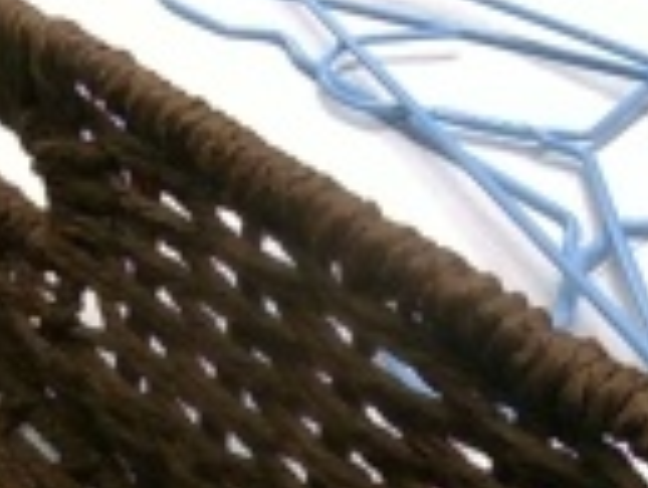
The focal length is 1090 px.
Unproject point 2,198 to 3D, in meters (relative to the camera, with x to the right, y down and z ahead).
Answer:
(-0.070, -0.009, 0.241)

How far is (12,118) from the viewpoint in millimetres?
216

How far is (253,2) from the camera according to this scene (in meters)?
0.45

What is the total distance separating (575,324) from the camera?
311 mm

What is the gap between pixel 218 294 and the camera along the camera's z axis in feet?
0.61

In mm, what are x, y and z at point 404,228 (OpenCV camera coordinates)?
(11, -2, 149)

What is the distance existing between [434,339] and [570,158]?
0.797 feet

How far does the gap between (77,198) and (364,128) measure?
185 mm

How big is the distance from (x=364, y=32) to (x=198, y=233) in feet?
0.88

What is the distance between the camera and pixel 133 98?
184mm

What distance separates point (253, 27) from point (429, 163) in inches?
4.11

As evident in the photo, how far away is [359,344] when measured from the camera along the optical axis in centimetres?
16.0

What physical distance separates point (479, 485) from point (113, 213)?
0.09 metres

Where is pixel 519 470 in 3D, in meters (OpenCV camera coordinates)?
(0.026, 0.030, 0.142)

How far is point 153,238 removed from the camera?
7.74 inches

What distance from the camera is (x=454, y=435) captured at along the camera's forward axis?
0.493 ft

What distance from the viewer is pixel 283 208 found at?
163mm

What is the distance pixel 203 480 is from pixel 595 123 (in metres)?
0.24
